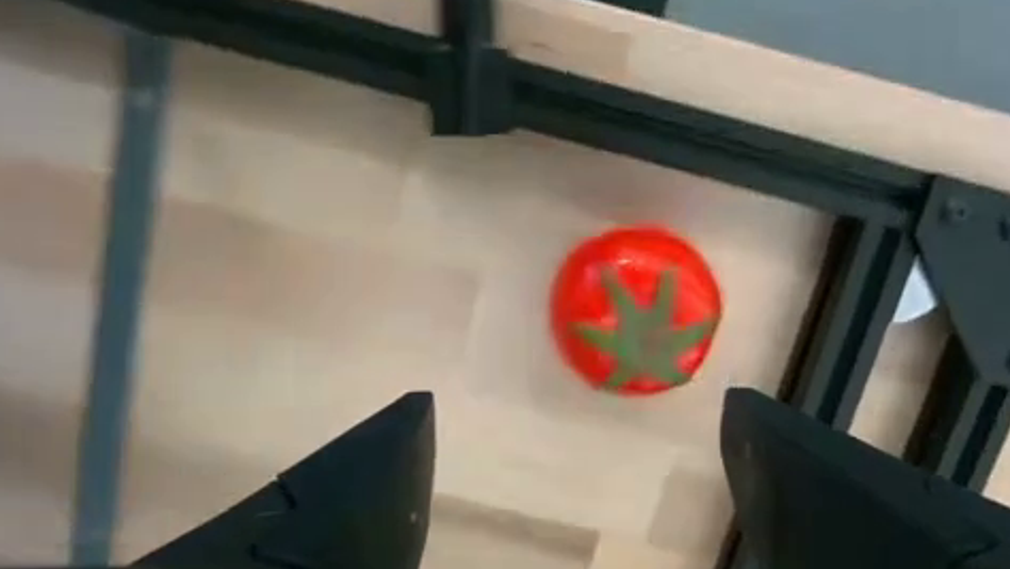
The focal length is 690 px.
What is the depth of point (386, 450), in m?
0.083
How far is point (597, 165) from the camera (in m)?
0.239
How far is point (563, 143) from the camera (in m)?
0.237
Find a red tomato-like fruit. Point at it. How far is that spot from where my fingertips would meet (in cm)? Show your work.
Where the fingertips would meet: pixel (595, 429), depth: about 10.9 cm
Red tomato-like fruit: pixel (633, 288), depth: about 20.7 cm
Forward = object depth - fingertip depth = 20.7 - 10.9 = 9.8 cm
Right of the fingertips: about 2.1 cm
Down from the fingertips: about -2.5 cm
Distance = sqrt(forward^2 + right^2 + down^2) = sqrt(9.8^2 + 2.1^2 + (-2.5)^2) = 10.3 cm
